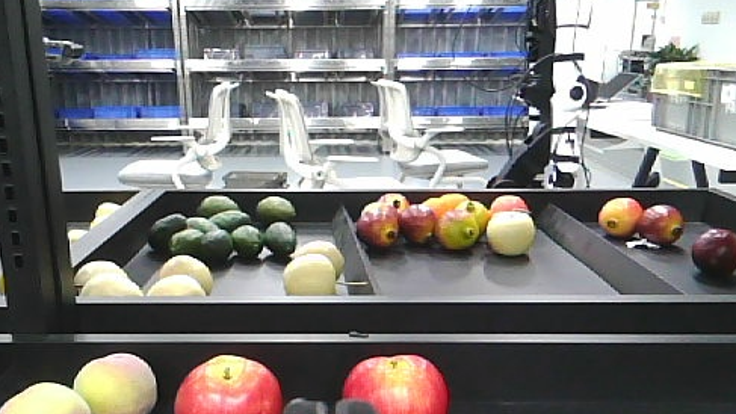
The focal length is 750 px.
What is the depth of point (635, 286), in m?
1.102
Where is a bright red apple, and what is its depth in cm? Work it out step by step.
Pixel: (659, 225)
Edges: (652, 242), (670, 206)
Span in the image = √((670 - 652)² + (242 - 206)²) = 40 px
Real span ≈ 7.3 cm
Distance from the camera = focal length × real span / span in the image = 750 × 7.3 / 40 = 136.9 cm
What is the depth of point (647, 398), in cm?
80.0
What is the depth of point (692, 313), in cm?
88.4
